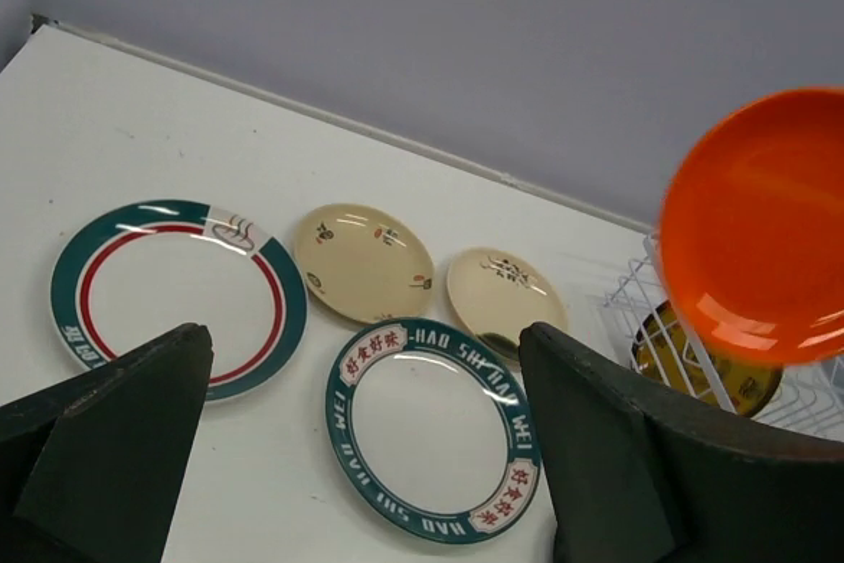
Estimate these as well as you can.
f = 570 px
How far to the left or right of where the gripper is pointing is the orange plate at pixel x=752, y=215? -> right: 0.202 metres
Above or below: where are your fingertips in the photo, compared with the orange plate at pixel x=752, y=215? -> below
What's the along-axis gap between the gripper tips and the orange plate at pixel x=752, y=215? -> 0.129 metres
